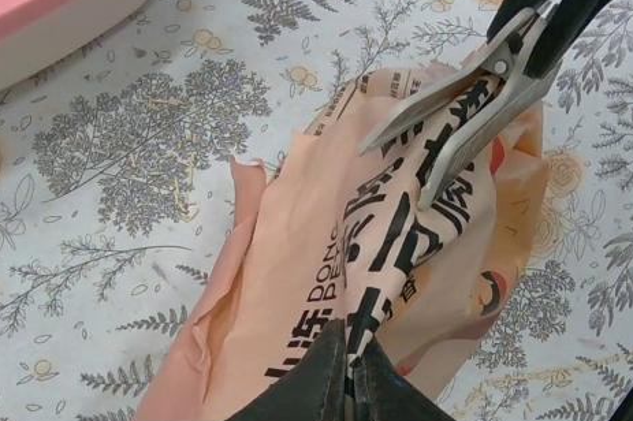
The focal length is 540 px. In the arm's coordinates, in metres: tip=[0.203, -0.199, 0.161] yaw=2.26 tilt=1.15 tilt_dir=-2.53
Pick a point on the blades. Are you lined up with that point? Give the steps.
Blades: at (473, 152)
Going straight down, the gripper lands at: (350, 336)
Gap right in the image: about 0.036 m
Gap up in the image: about 0.057 m
Image right, in the arm's axes = (cos(yaw), sin(yaw)) = (cos(2.26), sin(2.26)) = (-0.636, 0.772)
Image up, in the arm's axes = (-sin(yaw), cos(yaw)) = (-0.772, -0.636)
Move = gap right * image right + gap up * image up = 0.036 * (-0.636, 0.772) + 0.057 * (-0.772, -0.636) = (-0.067, -0.008) m
New position = tip + move = (0.203, -0.199) + (-0.067, -0.008) = (0.136, -0.207) m
Length of the move = sqrt((-0.067)^2 + (-0.008)^2) = 0.067 m
Lined up (within 0.02 m)? 0.067 >= 0.02, so no
